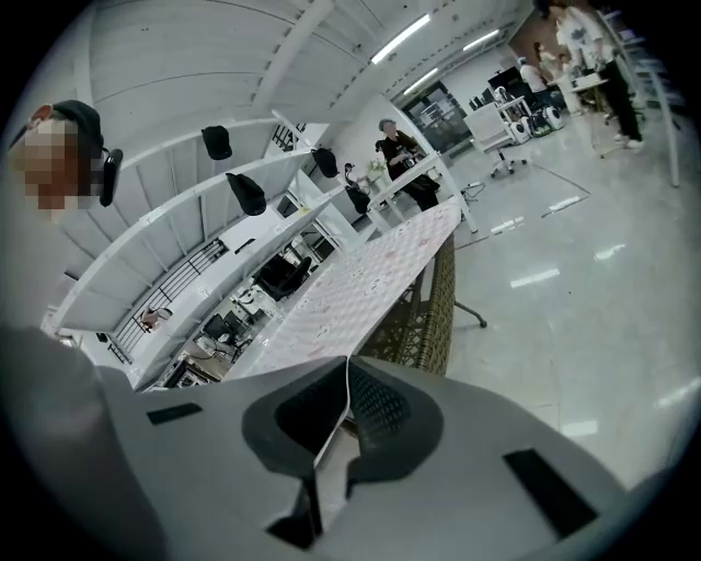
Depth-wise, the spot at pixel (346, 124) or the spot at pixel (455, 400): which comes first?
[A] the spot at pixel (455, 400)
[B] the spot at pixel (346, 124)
[A]
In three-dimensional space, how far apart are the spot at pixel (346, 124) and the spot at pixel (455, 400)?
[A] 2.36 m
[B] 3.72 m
[B]
